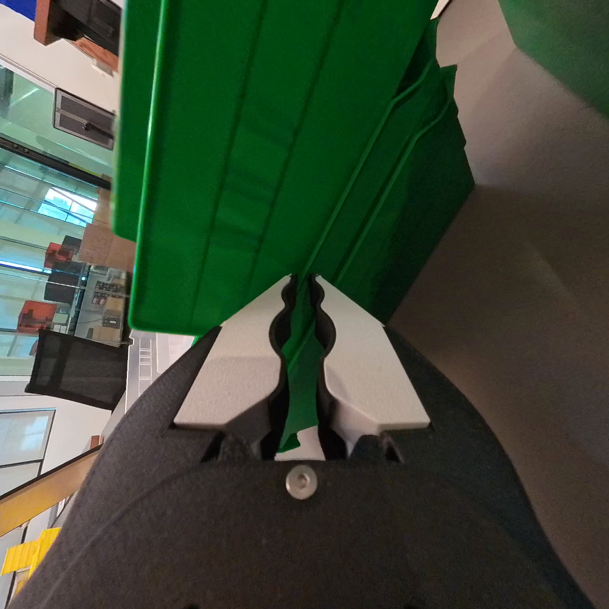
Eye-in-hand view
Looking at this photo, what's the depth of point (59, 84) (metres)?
2.67 meters

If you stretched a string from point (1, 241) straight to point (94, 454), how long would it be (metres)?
5.70 meters

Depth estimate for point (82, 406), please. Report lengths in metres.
4.05 meters

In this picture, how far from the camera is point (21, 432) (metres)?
3.51 meters

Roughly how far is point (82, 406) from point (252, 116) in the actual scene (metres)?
5.54 meters

